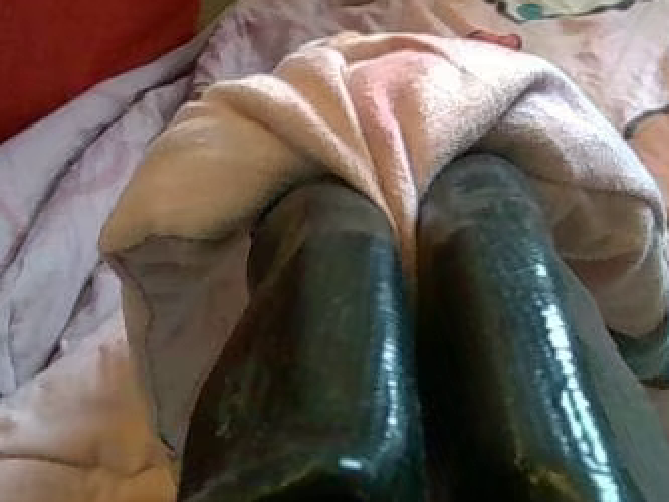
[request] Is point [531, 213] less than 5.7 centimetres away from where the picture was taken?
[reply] No.
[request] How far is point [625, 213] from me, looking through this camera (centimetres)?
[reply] It's 11.1 centimetres away.
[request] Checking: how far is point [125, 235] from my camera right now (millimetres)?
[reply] 107 millimetres or so.
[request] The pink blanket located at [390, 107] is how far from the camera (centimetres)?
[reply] 9.4 centimetres.
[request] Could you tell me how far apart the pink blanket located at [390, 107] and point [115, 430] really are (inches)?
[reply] I get 12.3 inches.
